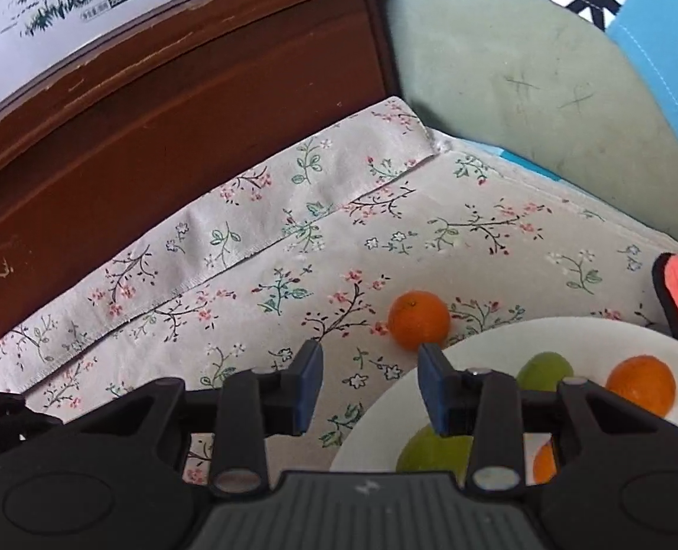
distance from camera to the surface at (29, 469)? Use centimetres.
5 cm.
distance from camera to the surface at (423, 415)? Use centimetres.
19 cm.
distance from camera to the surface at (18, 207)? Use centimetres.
25 cm.
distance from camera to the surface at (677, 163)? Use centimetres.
20 cm.
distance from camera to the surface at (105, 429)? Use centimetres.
7 cm.
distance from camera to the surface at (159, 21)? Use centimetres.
24 cm.
